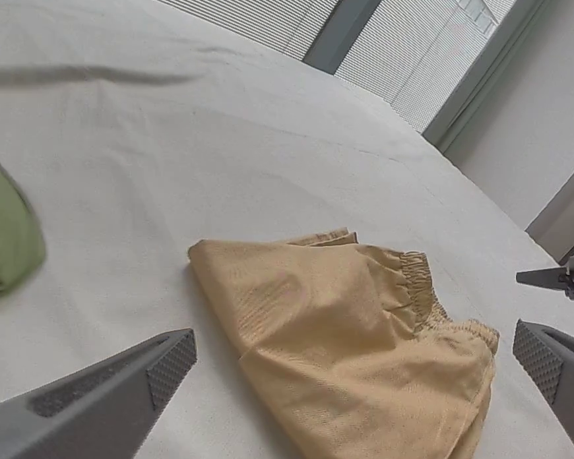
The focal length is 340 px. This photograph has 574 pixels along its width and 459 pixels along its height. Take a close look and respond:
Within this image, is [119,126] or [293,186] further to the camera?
[293,186]

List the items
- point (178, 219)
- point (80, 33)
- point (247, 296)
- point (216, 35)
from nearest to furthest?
point (247, 296) < point (178, 219) < point (80, 33) < point (216, 35)

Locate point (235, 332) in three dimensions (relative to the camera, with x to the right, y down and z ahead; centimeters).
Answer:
(-3.6, 6.9, 23.4)

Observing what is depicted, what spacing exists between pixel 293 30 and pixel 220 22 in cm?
32.2

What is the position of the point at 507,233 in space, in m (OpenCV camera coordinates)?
(0.630, 0.033, 0.866)

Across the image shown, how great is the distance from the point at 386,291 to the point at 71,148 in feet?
1.135

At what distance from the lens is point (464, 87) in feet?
5.601

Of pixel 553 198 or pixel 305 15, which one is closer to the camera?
pixel 305 15

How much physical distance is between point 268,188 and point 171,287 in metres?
0.205

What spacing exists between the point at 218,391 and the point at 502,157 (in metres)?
2.067

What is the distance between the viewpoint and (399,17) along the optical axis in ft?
4.361

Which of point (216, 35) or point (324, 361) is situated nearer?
point (324, 361)

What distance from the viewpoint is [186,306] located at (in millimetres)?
260

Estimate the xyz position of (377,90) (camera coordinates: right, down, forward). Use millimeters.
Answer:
(460, -714, 1627)

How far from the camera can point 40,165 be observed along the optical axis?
268 mm

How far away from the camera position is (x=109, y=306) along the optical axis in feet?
0.751

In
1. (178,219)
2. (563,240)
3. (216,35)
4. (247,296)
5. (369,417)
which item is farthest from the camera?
(563,240)

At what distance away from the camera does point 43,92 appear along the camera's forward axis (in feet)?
1.056

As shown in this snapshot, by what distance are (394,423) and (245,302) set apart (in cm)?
13.1

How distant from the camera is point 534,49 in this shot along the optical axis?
148.1cm

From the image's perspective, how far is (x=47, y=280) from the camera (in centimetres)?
21.5

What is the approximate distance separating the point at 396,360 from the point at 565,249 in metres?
2.429

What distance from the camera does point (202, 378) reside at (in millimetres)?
228
